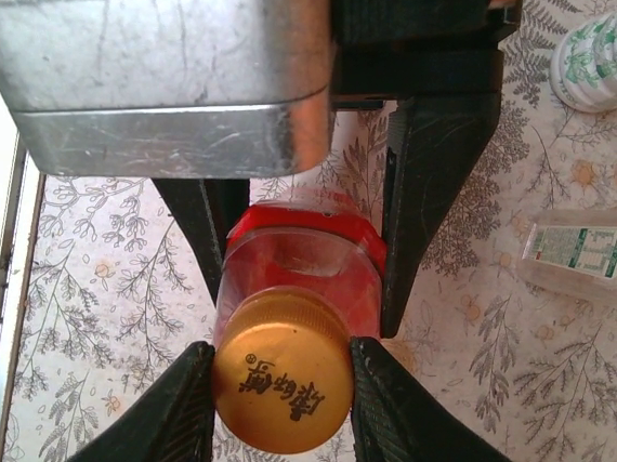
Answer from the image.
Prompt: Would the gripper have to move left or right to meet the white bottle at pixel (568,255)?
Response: right

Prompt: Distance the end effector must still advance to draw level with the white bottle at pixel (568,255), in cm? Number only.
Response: 16.0

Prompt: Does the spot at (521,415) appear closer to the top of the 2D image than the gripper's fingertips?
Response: no

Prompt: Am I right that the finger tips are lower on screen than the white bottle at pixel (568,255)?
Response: yes

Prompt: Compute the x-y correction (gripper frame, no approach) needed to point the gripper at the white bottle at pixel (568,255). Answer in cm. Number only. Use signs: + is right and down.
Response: (18.9, 7.3)

